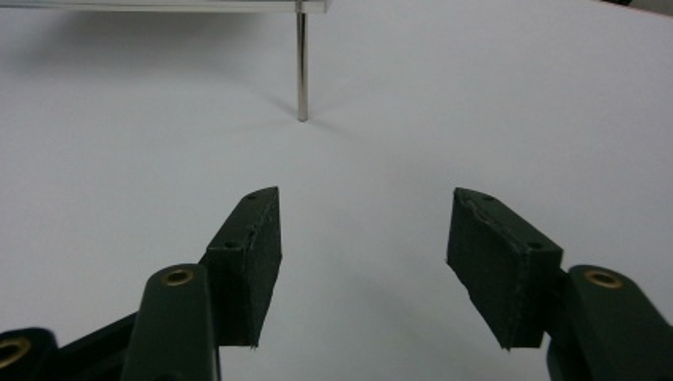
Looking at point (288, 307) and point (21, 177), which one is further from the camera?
point (21, 177)

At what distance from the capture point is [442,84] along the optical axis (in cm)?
23.4

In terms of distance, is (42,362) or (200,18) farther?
(200,18)

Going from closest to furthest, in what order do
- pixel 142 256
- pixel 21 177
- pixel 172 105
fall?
pixel 142 256 → pixel 21 177 → pixel 172 105

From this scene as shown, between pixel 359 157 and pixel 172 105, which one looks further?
pixel 172 105

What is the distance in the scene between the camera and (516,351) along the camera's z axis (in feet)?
0.423

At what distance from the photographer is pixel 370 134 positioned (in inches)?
8.06

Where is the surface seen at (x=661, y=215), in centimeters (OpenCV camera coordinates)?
(15.7, 1.2, 16.6)

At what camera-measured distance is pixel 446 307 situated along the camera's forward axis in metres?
0.140

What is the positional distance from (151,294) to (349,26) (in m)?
0.278

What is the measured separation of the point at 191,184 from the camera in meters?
0.182

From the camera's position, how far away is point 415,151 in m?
0.195

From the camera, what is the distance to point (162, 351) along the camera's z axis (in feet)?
0.165

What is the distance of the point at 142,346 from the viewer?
2.00 inches

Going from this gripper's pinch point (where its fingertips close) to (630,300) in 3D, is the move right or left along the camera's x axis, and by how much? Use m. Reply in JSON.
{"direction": "right", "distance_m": 0.042}

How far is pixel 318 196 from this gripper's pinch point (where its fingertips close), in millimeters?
67

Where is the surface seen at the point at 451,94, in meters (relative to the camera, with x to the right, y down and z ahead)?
(0.076, -0.063, 0.227)

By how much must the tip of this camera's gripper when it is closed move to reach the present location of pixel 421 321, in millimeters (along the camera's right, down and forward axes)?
(25, 45, 24)

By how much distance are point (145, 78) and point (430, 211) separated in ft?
0.716

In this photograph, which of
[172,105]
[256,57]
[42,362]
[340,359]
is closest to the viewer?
[42,362]

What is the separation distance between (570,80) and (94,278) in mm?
302

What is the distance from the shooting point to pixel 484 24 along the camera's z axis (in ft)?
0.937

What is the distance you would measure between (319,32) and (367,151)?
0.461ft

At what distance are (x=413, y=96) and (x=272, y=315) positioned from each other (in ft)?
0.530

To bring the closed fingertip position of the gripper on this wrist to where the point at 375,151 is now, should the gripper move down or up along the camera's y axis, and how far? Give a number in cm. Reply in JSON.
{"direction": "up", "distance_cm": 2.8}

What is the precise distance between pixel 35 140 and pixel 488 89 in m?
0.286

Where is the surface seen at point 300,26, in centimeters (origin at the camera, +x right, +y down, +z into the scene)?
(-1.8, -8.5, 17.9)
